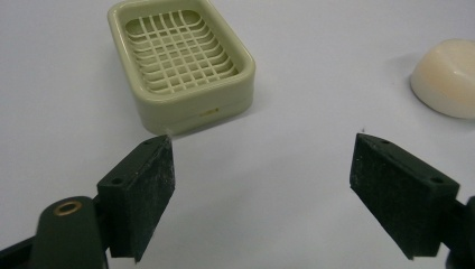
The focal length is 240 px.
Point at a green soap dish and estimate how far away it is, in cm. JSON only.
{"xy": [183, 59], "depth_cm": 19.0}
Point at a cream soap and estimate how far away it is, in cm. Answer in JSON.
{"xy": [447, 79], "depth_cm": 18.2}
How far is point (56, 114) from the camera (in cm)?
17.2
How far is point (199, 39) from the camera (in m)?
0.209
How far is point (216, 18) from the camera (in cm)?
19.9
